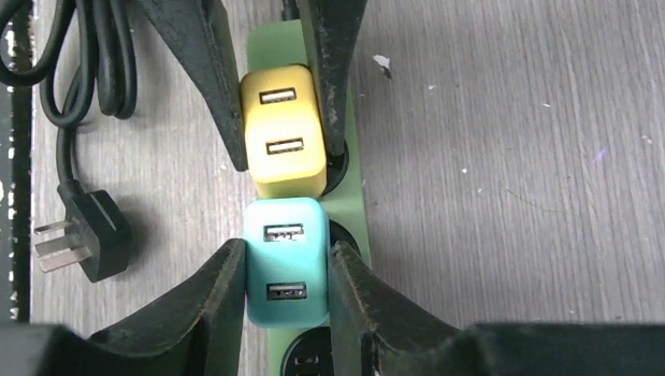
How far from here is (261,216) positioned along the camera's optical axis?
143 millimetres

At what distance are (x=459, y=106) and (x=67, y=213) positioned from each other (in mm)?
198

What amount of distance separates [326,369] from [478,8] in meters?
0.189

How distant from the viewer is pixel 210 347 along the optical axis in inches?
2.96

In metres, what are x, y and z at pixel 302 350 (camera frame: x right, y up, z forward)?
(-0.012, -0.066, 0.187)

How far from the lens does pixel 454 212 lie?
230mm

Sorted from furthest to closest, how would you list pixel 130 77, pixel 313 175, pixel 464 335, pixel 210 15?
pixel 130 77 → pixel 313 175 → pixel 210 15 → pixel 464 335

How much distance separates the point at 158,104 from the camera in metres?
0.240

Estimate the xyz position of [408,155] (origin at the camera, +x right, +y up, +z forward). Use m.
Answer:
(0.037, 0.016, 0.234)

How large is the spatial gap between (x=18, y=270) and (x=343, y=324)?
22.7 cm

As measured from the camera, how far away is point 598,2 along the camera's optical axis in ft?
0.789

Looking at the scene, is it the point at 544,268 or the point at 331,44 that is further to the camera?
the point at 544,268

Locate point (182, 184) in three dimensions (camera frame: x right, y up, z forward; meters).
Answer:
(-0.078, 0.002, 0.235)

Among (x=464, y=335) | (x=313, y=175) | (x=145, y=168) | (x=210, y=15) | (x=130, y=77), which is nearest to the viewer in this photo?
(x=464, y=335)

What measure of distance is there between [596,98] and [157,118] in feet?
0.722

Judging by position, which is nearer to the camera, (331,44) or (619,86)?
(331,44)

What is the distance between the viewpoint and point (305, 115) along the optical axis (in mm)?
155

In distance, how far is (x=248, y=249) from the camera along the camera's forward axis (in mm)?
141

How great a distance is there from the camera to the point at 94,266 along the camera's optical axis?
0.205 metres

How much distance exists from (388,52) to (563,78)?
0.086 m

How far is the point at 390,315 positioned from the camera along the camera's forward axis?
8.6 centimetres

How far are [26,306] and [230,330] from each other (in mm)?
197

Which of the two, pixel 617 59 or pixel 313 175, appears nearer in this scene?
pixel 313 175
